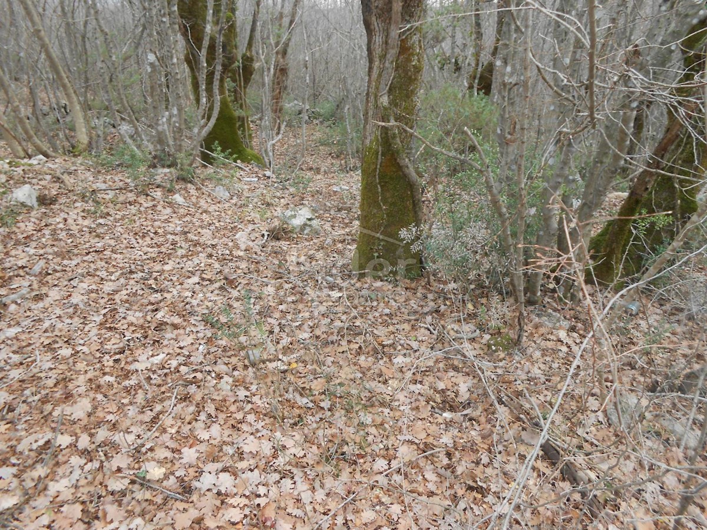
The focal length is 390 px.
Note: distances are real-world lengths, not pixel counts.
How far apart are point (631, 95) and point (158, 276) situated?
539 centimetres

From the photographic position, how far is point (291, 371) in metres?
3.84

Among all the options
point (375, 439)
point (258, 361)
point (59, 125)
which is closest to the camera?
point (375, 439)

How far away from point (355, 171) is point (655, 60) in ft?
26.2

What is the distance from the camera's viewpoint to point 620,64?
2680mm

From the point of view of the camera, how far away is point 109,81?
8.96 m

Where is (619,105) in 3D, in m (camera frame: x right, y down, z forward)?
(2.21, -1.33, 3.26)

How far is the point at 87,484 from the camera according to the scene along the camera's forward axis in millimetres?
2760

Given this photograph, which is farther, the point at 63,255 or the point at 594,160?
the point at 63,255

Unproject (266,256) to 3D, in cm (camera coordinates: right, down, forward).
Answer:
(-126, -12, 569)

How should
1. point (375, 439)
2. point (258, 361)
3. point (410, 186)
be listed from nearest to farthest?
1. point (375, 439)
2. point (258, 361)
3. point (410, 186)

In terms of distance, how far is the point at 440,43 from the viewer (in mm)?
10289

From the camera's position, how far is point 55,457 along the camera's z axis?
2.88m

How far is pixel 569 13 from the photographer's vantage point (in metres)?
4.61

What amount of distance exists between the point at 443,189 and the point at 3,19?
12847 mm

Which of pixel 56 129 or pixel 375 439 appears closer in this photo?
pixel 375 439

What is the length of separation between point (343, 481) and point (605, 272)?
426 cm

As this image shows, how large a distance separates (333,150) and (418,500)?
37.2 ft

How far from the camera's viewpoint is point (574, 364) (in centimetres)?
200

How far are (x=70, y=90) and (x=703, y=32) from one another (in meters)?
10.1

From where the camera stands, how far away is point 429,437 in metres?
3.25

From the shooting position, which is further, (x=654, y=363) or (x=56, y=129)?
(x=56, y=129)

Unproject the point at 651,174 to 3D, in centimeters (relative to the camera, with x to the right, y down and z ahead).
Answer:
(359, -109, 472)
